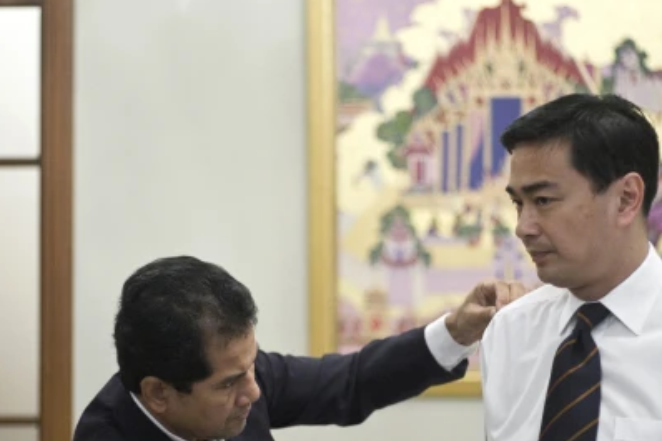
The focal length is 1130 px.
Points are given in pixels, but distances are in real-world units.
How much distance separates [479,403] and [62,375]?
114 cm

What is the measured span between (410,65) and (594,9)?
510mm

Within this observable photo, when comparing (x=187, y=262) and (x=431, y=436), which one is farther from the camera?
(x=431, y=436)

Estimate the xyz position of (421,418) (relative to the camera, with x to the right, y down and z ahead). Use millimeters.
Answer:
(246, 536, 3052)

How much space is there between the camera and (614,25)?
3.06 metres

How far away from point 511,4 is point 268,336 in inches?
43.3

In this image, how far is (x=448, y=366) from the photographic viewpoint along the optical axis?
2.00 m

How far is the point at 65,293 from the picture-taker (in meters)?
3.08

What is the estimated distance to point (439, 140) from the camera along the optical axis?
10.0ft

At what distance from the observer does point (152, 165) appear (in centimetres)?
309

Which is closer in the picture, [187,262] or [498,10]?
[187,262]

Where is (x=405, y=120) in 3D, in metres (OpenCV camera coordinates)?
(0.20, -0.26, 3.06)

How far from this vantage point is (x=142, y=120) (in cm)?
309

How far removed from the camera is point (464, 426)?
3048 millimetres

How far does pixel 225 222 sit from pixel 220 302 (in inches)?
58.8

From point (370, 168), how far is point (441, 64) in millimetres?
337

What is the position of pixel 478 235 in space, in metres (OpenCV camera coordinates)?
(0.39, 0.04, 3.05)

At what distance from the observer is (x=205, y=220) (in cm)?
308

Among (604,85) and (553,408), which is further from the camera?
(604,85)

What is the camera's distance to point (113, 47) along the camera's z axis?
3.10m

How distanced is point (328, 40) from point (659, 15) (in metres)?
0.88
